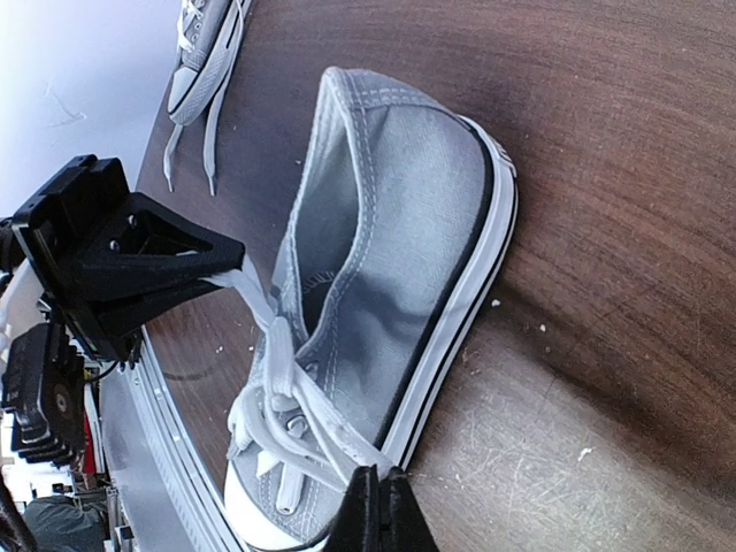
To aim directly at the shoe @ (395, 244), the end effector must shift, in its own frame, up.
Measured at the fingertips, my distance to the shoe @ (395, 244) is 7.4 centimetres.
